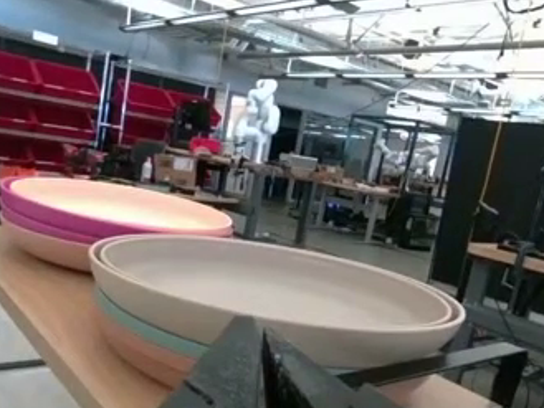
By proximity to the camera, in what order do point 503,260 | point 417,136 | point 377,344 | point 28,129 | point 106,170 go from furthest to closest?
point 417,136, point 28,129, point 106,170, point 503,260, point 377,344

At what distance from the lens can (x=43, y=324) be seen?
10.47 inches

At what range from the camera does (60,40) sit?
452.7 centimetres

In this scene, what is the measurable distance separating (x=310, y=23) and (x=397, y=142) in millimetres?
1463

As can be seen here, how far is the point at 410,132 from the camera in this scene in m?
5.484

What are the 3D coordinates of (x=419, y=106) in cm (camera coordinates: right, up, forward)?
(140.8, 94.1, 554.5)

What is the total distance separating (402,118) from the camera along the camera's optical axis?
552.4cm

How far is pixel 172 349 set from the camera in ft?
0.669

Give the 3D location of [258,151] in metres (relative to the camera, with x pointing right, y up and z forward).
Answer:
(-0.102, 0.349, 3.628)

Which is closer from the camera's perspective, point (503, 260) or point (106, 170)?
point (503, 260)

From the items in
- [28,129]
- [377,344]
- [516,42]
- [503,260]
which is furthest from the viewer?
[516,42]

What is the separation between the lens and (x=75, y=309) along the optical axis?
0.296 m

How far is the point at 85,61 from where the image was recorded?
14.951ft

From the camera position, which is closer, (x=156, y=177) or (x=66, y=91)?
(x=156, y=177)

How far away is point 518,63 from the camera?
4828 millimetres

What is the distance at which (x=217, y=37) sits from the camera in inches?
209.32

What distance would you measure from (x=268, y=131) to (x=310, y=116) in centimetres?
208.4

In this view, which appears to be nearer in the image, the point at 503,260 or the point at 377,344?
the point at 377,344

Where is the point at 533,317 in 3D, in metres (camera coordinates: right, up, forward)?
(1.246, -0.556, 2.722)

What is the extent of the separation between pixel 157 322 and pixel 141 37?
5.249 m

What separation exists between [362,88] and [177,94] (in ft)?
6.268

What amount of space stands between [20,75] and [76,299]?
14.073ft

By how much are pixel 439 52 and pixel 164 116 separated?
97.24 inches
